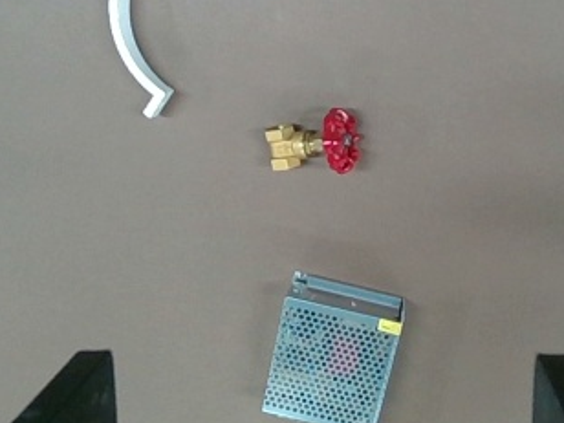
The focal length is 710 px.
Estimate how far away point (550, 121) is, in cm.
57.6
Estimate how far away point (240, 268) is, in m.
0.62
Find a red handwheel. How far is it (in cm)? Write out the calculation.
Pixel: (339, 127)
Endpoints: (342, 108), (342, 173)
Apparent span = 173 - 108 = 65 px
Actual span: about 5.0 cm
Depth = focal length * actual span / apparent span = 710 * 5.0 / 65 = 54.6 cm
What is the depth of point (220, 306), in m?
0.63
